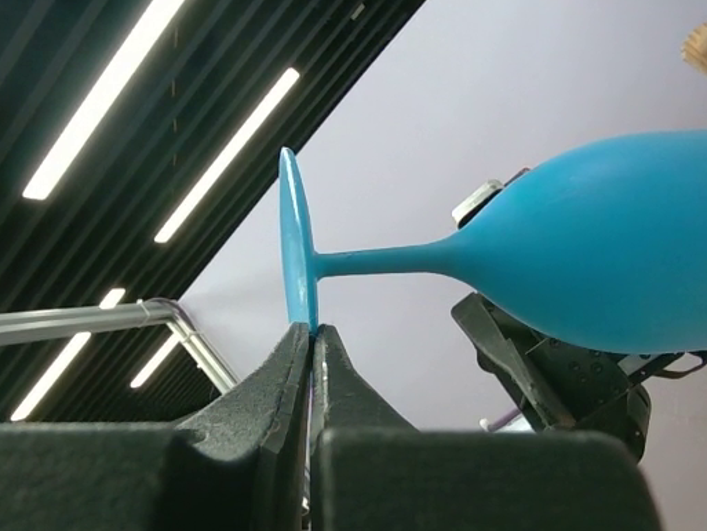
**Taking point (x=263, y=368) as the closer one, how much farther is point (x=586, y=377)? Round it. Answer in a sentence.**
Along the depth axis, point (x=586, y=377) lies beyond point (x=263, y=368) by 21 cm.

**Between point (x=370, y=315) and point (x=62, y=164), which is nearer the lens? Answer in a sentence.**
In this photo, of point (x=62, y=164) and point (x=370, y=315), the one closer to the camera is point (x=370, y=315).

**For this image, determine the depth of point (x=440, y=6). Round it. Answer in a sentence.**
In camera coordinates, point (x=440, y=6) has a depth of 84 cm.

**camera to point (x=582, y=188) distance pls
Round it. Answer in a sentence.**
Along the camera's viewing axis, point (x=582, y=188) is 16 cm out.

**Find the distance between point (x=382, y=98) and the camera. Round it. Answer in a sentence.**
The estimated depth of point (x=382, y=98) from the camera is 88 cm.

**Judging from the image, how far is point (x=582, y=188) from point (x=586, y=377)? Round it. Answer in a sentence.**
Measured in 3D, the distance from point (x=582, y=188) to point (x=586, y=377) is 20 cm.

